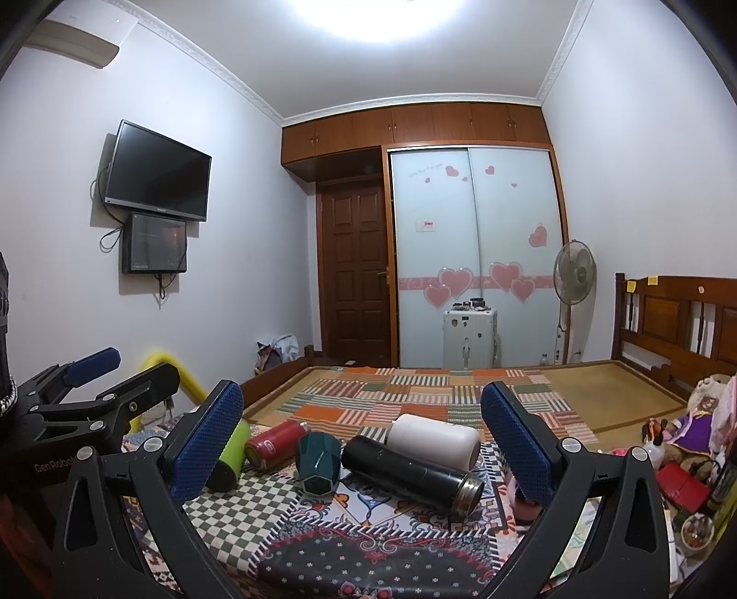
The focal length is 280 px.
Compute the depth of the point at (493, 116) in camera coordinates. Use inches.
Roughly 77.4 in.
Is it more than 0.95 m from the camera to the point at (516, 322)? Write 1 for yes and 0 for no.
1
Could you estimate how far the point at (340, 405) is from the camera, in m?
Roughly 1.117 m.
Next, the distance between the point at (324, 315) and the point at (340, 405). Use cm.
My estimate is 214.9 cm.
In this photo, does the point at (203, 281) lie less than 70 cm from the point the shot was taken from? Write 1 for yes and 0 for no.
0
